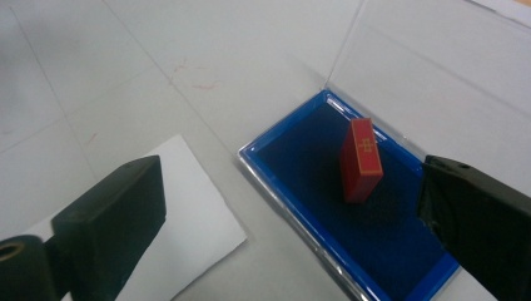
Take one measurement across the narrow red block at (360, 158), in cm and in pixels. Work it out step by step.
Actual size ≈ 4.5 cm
Edge pixels: (356, 120), (365, 199)
Size in the image = √((365 − 356)² + (199 − 120)²) = 80 px
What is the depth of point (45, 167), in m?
0.215
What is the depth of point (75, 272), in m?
0.061
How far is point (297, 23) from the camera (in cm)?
27.0
